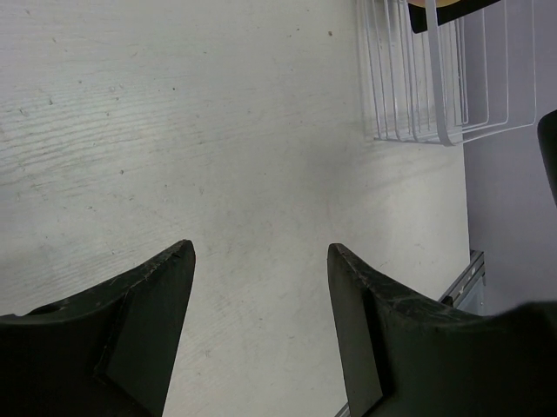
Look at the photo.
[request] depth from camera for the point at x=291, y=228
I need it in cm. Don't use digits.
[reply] thirty-eight centimetres
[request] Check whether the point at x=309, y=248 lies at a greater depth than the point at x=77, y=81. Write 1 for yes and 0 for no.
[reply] 1
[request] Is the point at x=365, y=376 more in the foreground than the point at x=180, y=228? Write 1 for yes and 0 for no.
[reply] 1
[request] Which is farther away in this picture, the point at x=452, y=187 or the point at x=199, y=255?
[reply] the point at x=452, y=187
